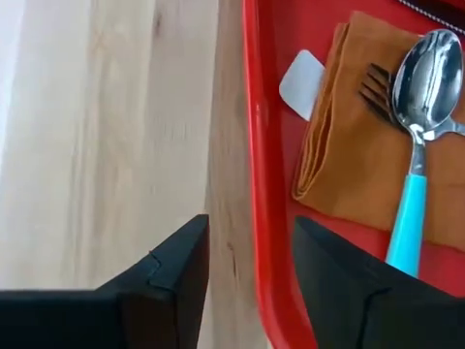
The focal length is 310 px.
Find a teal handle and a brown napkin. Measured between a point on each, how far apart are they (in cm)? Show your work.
Teal handle: at (406, 238), depth ≈ 17.9 cm
Brown napkin: at (355, 159), depth ≈ 18.8 cm
Gap across the image ≈ 5.3 cm
Depth gap = 18.8 − 17.9 = 0.9 cm
Distance = √(gap across the image² + depth gap²) = √(5.3² + 0.9²) = 5.4 cm
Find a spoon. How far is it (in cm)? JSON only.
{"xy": [430, 74], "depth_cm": 18.2}
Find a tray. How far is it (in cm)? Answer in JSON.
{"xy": [288, 24], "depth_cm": 21.0}
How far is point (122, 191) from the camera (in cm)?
20.1
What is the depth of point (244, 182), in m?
0.201
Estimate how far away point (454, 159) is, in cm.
18.8
